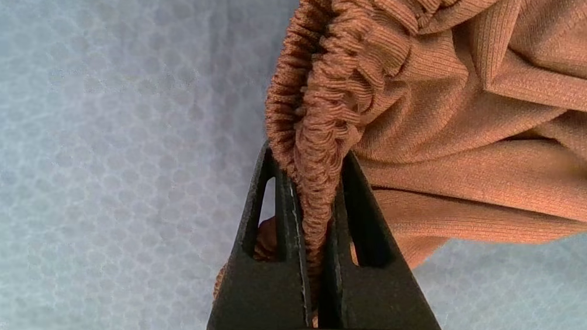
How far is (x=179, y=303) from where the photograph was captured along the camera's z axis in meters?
0.176

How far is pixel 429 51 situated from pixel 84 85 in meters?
0.125

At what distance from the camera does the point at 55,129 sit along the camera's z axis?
0.145 m

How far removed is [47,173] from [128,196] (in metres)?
0.033

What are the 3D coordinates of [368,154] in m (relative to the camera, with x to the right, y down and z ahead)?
(0.026, -0.004, 0.138)

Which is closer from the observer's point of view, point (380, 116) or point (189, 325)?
point (380, 116)

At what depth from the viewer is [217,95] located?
15.2 cm

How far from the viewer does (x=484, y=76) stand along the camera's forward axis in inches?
5.13

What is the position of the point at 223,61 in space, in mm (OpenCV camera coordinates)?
(-28, -41, 149)

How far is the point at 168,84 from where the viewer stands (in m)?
0.148

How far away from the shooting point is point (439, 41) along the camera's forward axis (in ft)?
0.410

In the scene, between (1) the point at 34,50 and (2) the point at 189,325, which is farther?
(2) the point at 189,325

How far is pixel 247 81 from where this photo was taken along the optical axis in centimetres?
15.2

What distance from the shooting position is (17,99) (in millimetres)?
139

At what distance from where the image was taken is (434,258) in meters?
0.189

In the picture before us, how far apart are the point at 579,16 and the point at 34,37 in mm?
186

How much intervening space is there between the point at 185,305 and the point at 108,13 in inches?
5.13

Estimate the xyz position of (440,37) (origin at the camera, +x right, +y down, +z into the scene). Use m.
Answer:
(0.047, -0.041, 0.126)

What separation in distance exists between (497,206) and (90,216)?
0.543 ft

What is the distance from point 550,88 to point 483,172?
35 mm
